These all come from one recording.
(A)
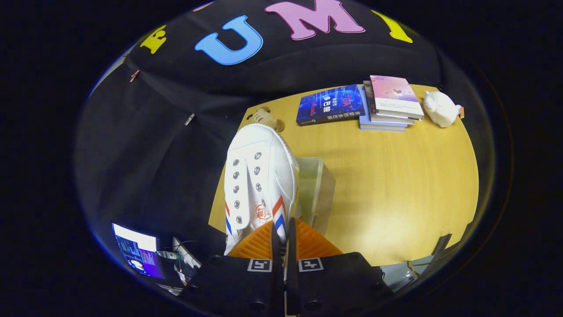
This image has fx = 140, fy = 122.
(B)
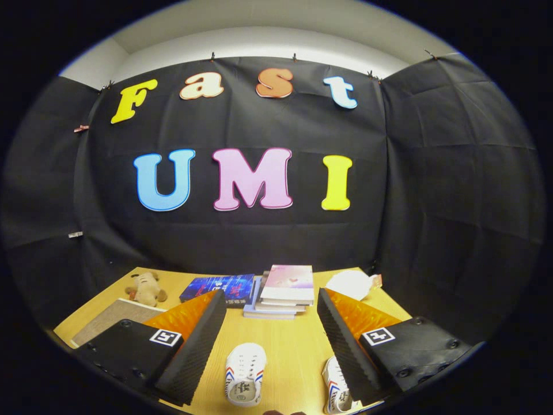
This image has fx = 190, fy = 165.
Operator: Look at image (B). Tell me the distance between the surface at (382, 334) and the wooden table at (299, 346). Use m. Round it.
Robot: 0.45 meters
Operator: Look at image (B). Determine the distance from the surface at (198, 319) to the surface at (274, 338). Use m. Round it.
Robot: 0.45 meters
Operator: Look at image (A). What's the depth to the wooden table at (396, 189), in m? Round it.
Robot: 0.31 meters
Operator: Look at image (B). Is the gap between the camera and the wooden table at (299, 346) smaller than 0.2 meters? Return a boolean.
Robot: False
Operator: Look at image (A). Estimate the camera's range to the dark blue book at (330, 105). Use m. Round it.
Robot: 0.48 meters
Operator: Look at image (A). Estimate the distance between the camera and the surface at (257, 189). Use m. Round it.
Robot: 0.14 meters
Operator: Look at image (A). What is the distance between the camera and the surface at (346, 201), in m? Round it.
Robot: 0.37 meters
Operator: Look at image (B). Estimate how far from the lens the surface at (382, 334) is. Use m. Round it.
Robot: 0.06 meters
